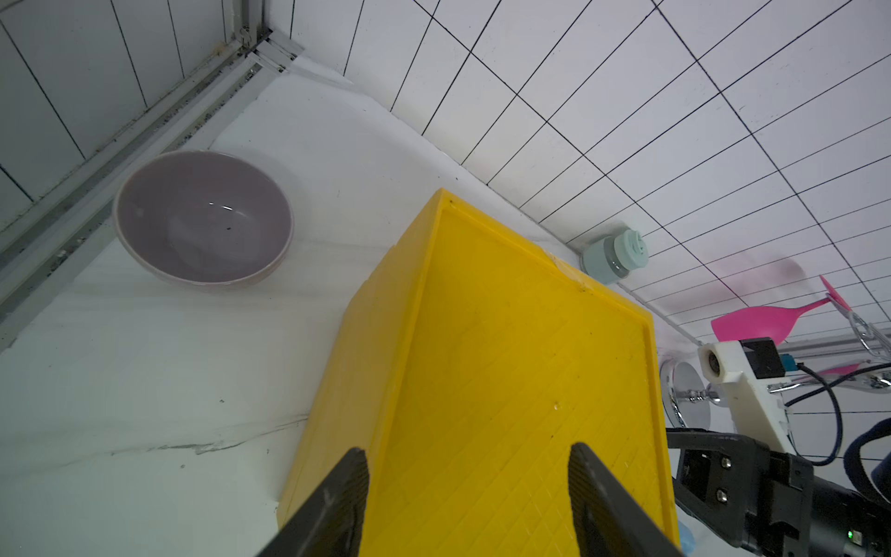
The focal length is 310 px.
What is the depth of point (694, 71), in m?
0.36
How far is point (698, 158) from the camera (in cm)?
44.3
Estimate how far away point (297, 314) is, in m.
0.32
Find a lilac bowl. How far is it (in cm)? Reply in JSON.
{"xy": [202, 217], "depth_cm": 28.9}
